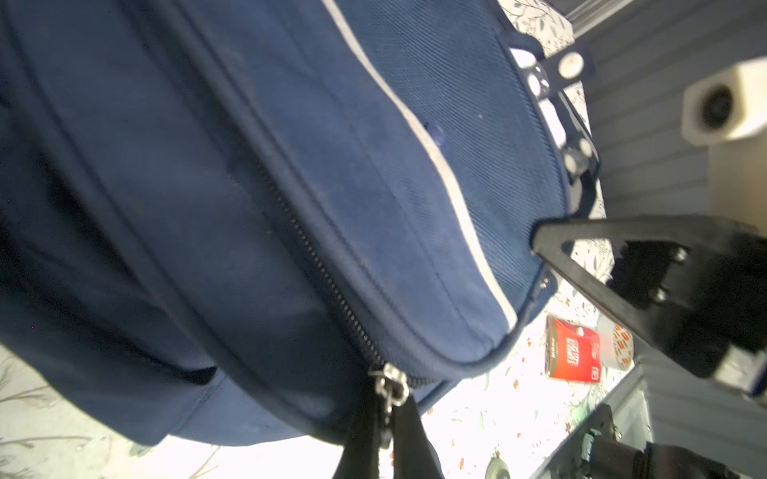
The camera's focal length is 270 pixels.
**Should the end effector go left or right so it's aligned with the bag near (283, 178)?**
left

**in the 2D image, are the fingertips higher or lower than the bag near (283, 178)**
lower

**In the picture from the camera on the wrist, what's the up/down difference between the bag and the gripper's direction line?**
2.8in up

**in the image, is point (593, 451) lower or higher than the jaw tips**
lower

